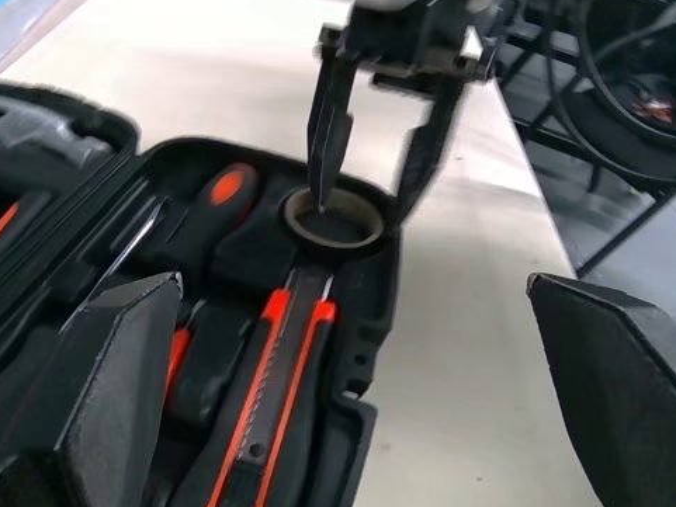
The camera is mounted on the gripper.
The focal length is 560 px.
more distant: pixel (394, 41) or pixel (152, 184): pixel (152, 184)
pixel (152, 184) → pixel (345, 444) length: 0.165 m
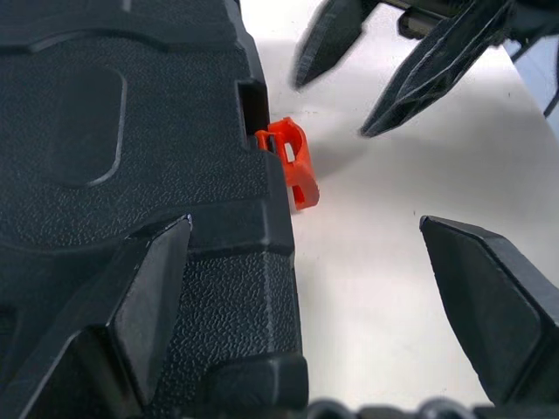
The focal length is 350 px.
more distant: pixel (493, 298) or pixel (339, 51): pixel (339, 51)
pixel (493, 298) → pixel (339, 51) length: 0.140 m
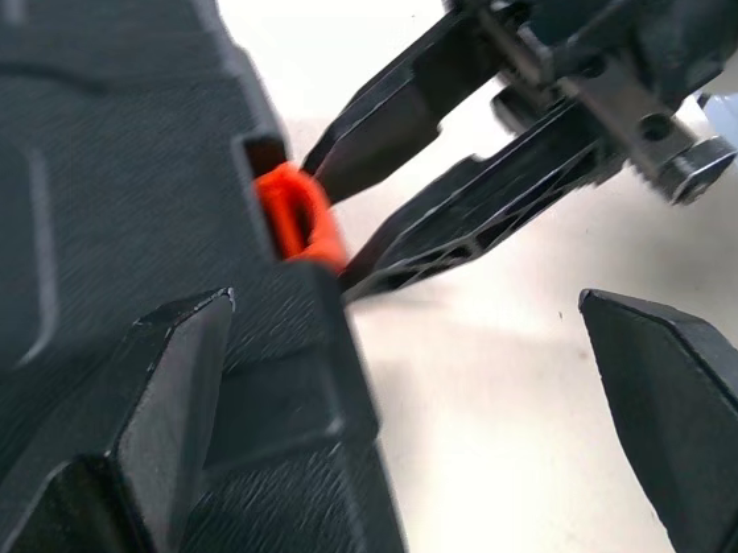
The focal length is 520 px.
more distant: pixel (564, 527) or pixel (717, 242): pixel (717, 242)
pixel (450, 205) → pixel (34, 335) length: 0.091 m
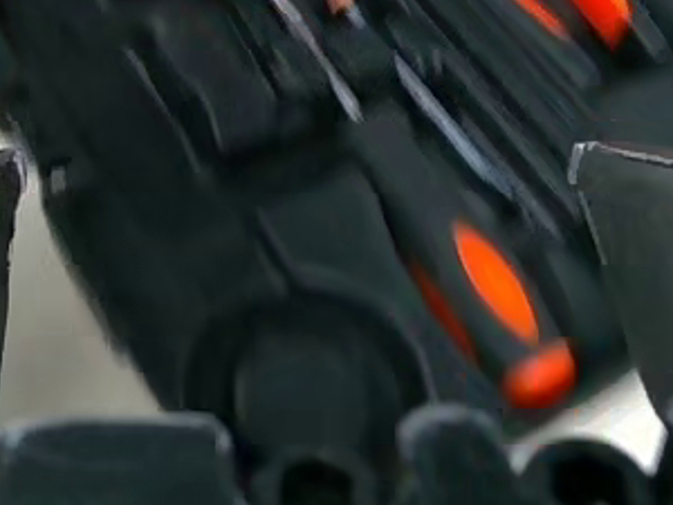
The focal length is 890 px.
more distant: pixel (84, 108) or pixel (378, 1): pixel (378, 1)
pixel (88, 234) → pixel (378, 1) length: 0.126 m
